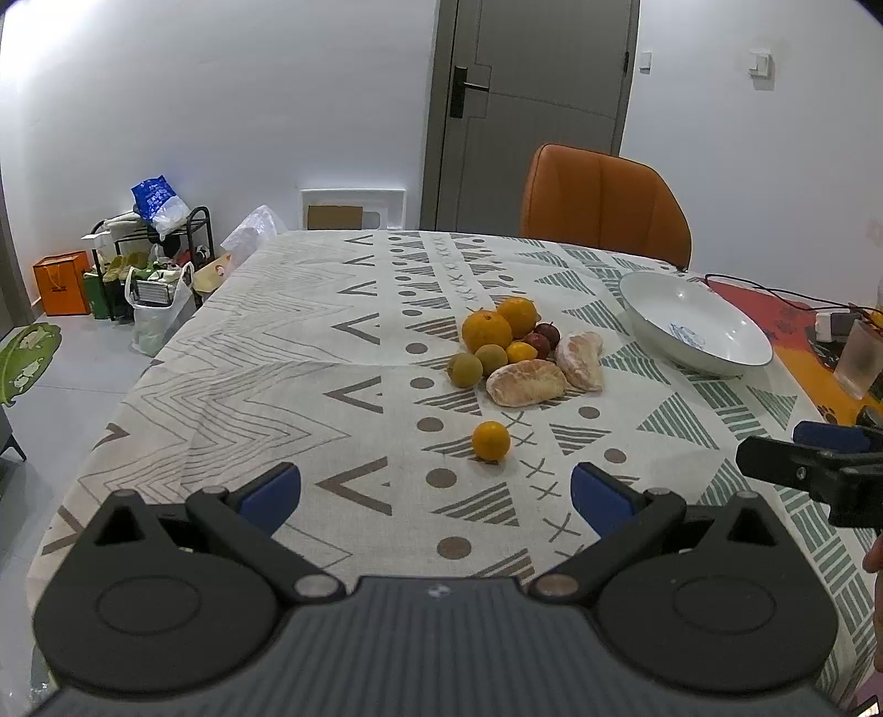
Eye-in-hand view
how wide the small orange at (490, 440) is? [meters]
0.026
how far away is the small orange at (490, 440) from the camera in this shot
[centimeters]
25.2
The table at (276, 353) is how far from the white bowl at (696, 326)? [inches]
18.8
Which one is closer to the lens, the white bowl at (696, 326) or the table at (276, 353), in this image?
table
